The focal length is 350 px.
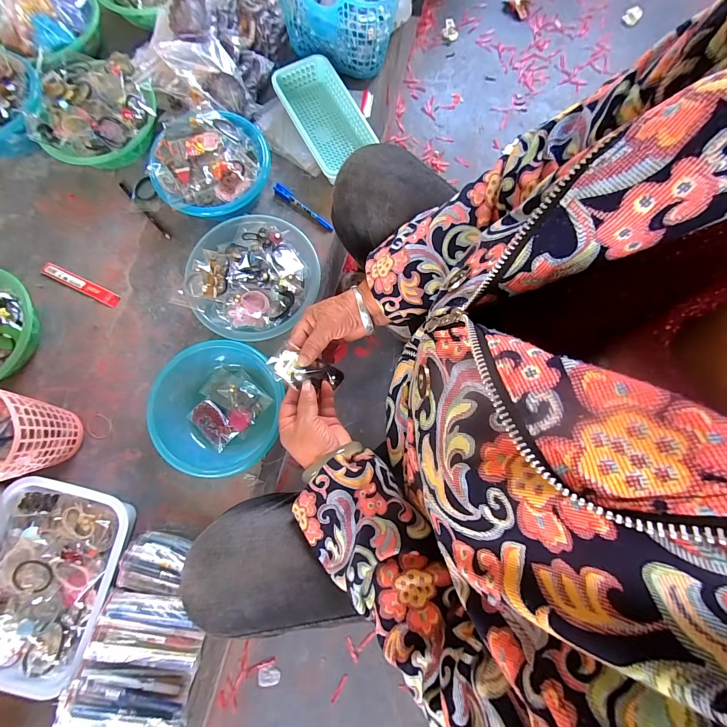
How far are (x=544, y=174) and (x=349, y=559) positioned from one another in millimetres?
363

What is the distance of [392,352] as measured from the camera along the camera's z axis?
86.5 cm

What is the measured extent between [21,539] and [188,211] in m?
0.612

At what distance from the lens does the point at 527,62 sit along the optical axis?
104.6 centimetres

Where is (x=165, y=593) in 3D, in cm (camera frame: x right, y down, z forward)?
(-31.2, 36.3, 54.5)

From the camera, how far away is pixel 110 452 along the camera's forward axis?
639mm

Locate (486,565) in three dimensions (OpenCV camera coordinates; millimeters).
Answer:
(69, 114, 194)

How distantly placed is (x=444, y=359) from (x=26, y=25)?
1.167m

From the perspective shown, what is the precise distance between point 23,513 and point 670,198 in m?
0.839

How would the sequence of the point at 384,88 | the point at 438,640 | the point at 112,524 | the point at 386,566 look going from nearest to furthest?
1. the point at 438,640
2. the point at 386,566
3. the point at 112,524
4. the point at 384,88

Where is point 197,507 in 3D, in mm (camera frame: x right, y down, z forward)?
(-300, 261, 624)

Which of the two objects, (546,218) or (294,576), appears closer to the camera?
(546,218)

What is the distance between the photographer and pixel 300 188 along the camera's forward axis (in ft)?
2.468

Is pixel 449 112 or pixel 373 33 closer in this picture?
pixel 373 33

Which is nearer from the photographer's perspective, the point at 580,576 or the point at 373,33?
the point at 580,576

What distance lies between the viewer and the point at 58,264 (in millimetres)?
714

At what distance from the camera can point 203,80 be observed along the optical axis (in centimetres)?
69.6

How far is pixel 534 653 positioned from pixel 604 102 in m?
0.326

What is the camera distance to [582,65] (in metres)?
1.048

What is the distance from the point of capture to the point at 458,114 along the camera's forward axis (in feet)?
3.325

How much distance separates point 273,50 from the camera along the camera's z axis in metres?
0.792

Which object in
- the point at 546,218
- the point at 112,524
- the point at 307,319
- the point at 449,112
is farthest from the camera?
the point at 449,112

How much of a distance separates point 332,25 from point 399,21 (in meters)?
0.226
